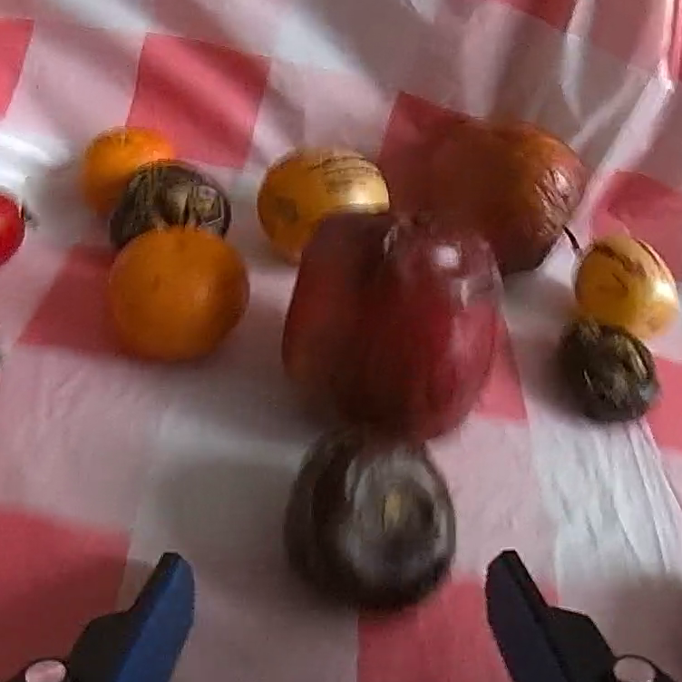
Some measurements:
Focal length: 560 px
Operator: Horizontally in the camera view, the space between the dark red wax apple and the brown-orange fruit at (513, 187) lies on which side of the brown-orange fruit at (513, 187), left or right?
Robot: left
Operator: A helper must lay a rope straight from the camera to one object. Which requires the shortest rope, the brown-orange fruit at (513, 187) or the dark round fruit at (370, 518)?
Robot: the dark round fruit
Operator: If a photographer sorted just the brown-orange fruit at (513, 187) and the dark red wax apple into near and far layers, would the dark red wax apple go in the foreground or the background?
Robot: the foreground
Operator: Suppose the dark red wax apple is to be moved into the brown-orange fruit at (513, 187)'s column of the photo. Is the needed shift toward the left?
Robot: no
